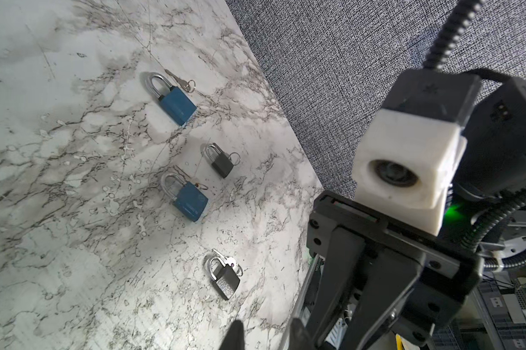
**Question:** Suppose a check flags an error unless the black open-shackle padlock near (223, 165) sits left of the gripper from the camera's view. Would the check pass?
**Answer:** yes

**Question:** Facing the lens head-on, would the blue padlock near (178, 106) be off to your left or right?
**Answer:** right

